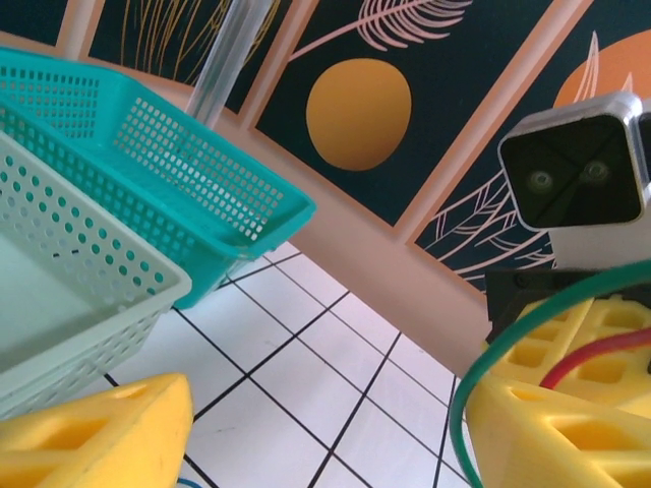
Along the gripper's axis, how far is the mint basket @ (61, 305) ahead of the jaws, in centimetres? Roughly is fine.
19 centimetres.
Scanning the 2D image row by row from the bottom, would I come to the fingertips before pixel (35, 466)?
No.
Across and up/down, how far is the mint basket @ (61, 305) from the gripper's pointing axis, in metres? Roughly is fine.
Left: 0.21 metres, down: 0.11 metres.
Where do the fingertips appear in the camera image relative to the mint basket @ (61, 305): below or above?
Below.
